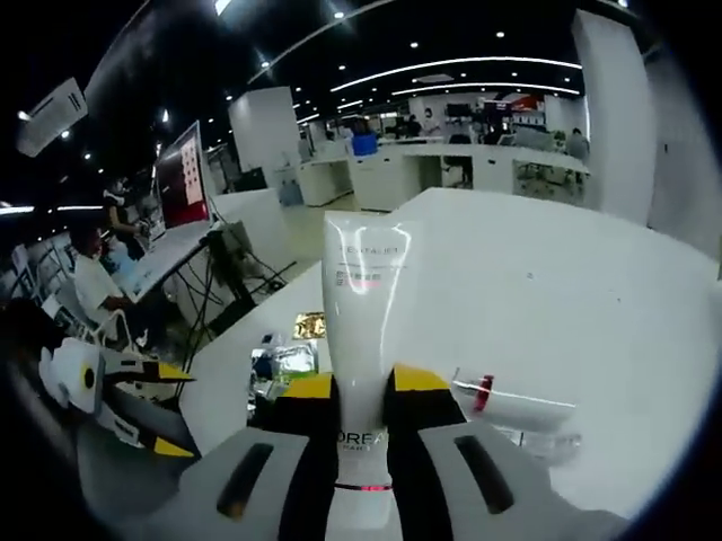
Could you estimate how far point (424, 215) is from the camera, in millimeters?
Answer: 743mm, roughly.
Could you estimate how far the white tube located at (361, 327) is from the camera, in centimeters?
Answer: I'd say 10.0cm.
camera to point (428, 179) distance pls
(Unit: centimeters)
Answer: About 288.8cm.
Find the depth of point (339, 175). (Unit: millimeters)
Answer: I'd say 3651mm.
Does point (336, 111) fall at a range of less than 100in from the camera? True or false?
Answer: False.
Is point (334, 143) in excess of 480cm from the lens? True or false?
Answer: False.
